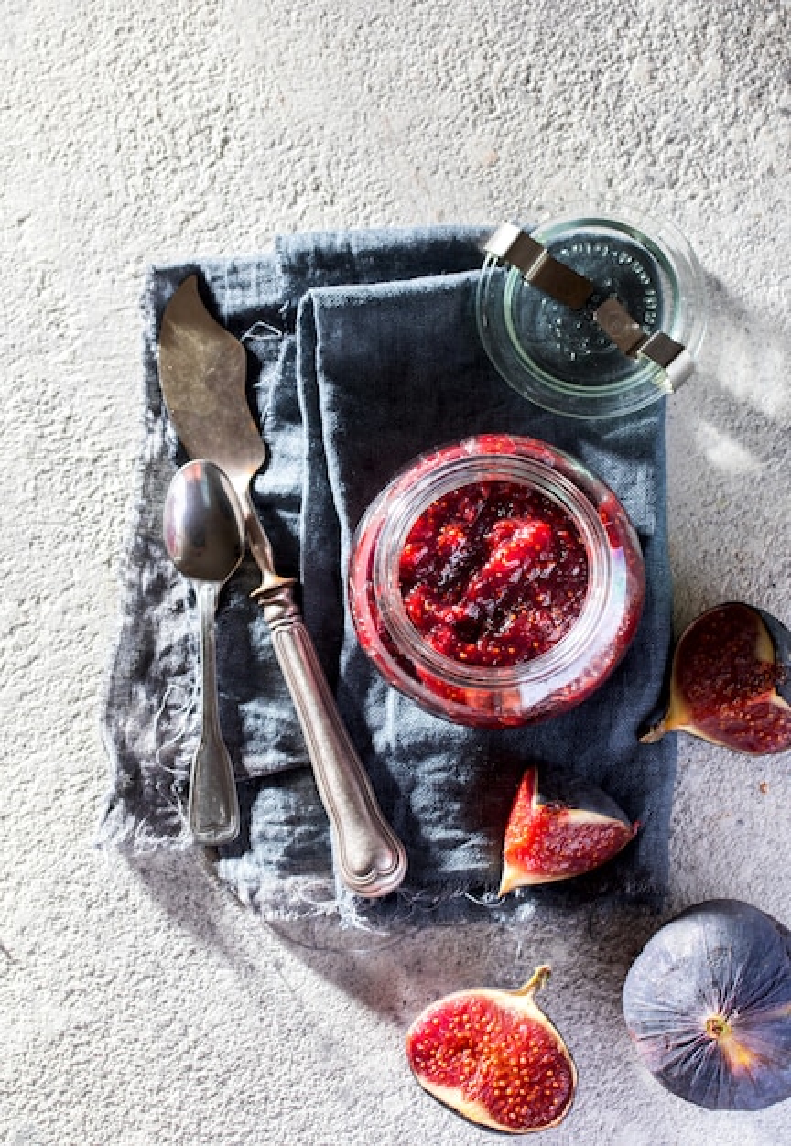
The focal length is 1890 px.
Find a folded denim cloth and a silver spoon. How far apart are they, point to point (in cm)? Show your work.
Folded denim cloth: pixel (326, 464), depth ≈ 60.6 cm
Silver spoon: pixel (207, 572), depth ≈ 60.4 cm
Offset in the image plane ≈ 5.2 cm
Depth offset = 60.6 - 60.4 = 0.2 cm
Distance = √(offset in the image plane² + depth offset²) = √(5.2² + 0.2²) = 5.2 cm
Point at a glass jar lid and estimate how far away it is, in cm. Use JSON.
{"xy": [592, 312], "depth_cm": 60.4}
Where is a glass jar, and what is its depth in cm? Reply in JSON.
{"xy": [495, 581], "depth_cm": 56.1}
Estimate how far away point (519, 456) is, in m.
0.575
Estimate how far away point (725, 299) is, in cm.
62.9
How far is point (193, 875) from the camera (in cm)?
64.6
